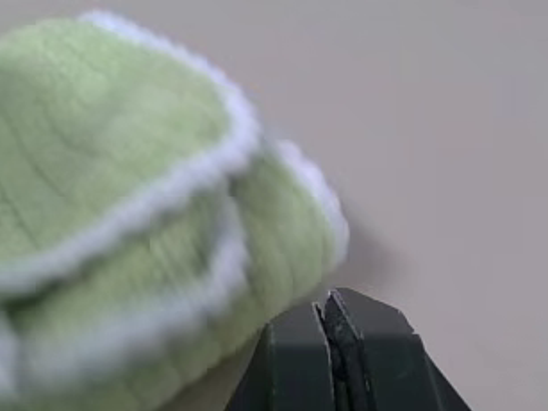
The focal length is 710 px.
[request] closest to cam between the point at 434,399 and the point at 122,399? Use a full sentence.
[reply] Measured from the camera, the closer of the point at 434,399 and the point at 122,399 is the point at 434,399.
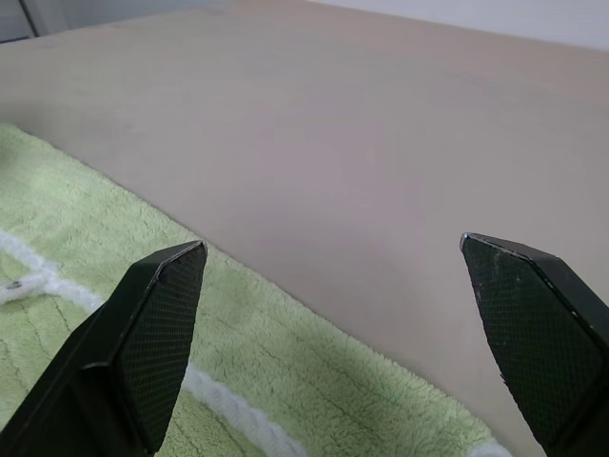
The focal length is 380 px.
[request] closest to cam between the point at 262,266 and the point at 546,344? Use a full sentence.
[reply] Measured from the camera, the closer of the point at 262,266 and the point at 546,344 is the point at 546,344.
